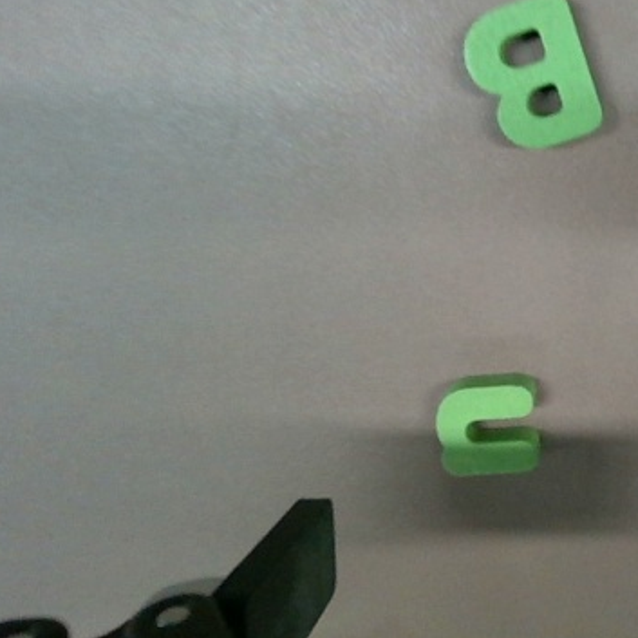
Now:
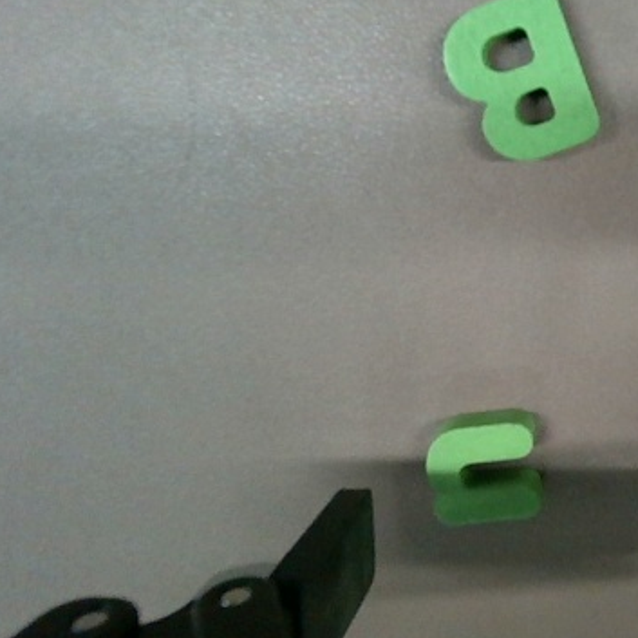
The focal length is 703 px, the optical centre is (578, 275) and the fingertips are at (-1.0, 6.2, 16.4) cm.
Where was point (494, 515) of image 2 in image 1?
[496, 468]
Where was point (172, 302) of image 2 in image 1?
[214, 266]
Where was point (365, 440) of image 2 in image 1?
[380, 397]
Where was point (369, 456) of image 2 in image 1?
[383, 412]
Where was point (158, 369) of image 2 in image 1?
[199, 326]
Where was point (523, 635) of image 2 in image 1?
[519, 580]
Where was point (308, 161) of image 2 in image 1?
[339, 142]
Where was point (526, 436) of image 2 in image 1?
[528, 398]
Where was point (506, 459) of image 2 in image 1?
[509, 418]
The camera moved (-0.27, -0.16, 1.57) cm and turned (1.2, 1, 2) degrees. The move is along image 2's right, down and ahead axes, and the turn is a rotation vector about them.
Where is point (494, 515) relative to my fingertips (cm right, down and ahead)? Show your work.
Match in image 1: (496, 468)
Lens distortion: small
With the camera's turn undone = (496, 468) rotated by (-1.2, -1, -2) degrees = (490, 487)
Parallax in y = 487 − 515 = -28 px
Pixels from centre = 487 − 275 = 212 px
Depth = (focal length × move down − pixels from centre × move ahead) ÷ parallax = (703 × (-0.16) − 212 × 1.57) ÷ (-28) = (-112.48 − 332.84) ÷ (-28) = -445.32 ÷ (-28) = 15.9 cm
Right of the camera = (x − centre x) × depth ÷ focal length = (494 − 578) × 15.9 ÷ 703 = -1.9 cm
Down from the camera = (y − centre y) × depth ÷ focal length = (515 − 275) × 15.9 ÷ 703 = 5.4 cm
Offset = (right, down, depth) − fingertips = (-1.9, 5.4, 15.9) − (-1.0, 6.2, 16.4) = (-0.9, -0.8, -0.5) cm
Would closing now pinch that exact spot? yes
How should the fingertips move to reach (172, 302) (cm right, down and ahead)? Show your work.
Match in image 1: (214, 266)
Lens distortion: small
With the camera's turn undone = (214, 266) rotated by (-1.2, -1, -2) degrees = (198, 294)
Parallax in x = 198 − 172 = 26 px
Pixels from centre = 198 − 578 = -380 px
Depth = (focal length × move right − pixels from centre × move ahead) ÷ parallax = (703 × (-0.27) − (-380) × 1.57) ÷ 26 = (-189.81 − (-596.6)) ÷ 26 = 406.79 ÷ 26 = 15.6 cm
Right of the camera = (x − centre x) × depth ÷ focal length = (172 − 578) × 15.6 ÷ 703 = -9.0 cm
Down from the camera = (y − centre y) × depth ÷ focal length = (302 − 275) × 15.6 ÷ 703 = 0.6 cm
Offset = (right, down, depth) − fingertips = (-9.0, 0.6, 15.6) − (-1.0, 6.2, 16.4) = (-8.0, -5.6, -0.8) cm
Would closing now pinch that exact spot? no
